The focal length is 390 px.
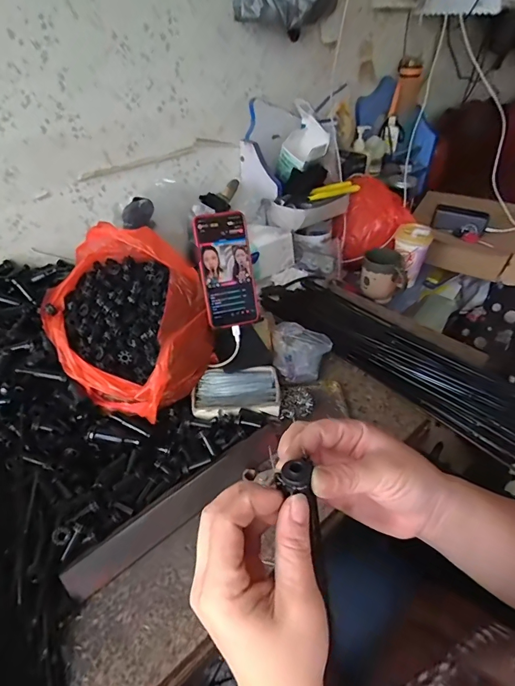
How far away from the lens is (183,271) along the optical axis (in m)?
0.61

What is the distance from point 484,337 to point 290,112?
0.94 meters

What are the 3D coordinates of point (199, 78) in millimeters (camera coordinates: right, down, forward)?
(-120, -548, 806)

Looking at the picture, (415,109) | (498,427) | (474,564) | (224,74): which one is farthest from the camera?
(415,109)

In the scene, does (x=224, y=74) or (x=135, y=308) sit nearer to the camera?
(x=135, y=308)

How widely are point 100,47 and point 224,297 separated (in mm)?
487

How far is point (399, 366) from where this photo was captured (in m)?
0.62

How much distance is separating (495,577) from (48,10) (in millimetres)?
893

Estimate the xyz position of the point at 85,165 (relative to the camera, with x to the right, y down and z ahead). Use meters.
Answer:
(-0.321, -0.330, 0.724)

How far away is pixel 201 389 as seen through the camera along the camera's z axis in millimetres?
597

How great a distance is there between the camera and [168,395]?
0.55m

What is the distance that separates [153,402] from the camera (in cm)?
50.5

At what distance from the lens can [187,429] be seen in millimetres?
538

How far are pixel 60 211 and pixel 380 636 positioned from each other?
847 millimetres

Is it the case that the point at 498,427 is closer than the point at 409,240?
Yes

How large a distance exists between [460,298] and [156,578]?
4.067 feet

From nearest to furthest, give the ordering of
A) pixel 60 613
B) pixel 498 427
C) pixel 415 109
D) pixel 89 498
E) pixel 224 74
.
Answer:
1. pixel 60 613
2. pixel 89 498
3. pixel 498 427
4. pixel 224 74
5. pixel 415 109

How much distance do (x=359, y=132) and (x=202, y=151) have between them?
0.52 meters

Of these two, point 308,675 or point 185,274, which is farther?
point 185,274

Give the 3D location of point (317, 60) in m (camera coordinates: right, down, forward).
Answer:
(0.154, -0.730, 1.004)

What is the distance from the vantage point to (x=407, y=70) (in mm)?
1106

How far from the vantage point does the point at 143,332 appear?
1.820 ft

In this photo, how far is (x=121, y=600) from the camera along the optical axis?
0.40 m
